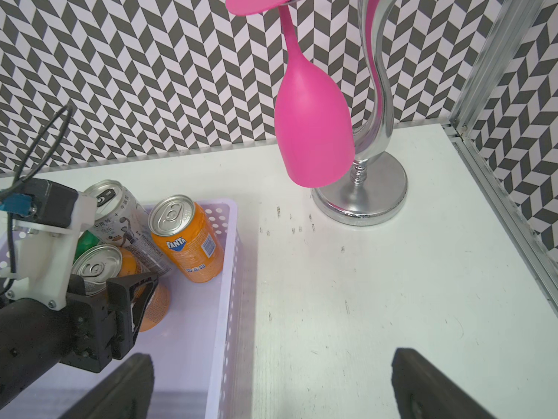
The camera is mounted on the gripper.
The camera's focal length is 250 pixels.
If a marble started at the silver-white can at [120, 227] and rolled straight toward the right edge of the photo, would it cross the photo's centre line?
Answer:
Yes.
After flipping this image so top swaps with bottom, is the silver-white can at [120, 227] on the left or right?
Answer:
Left.
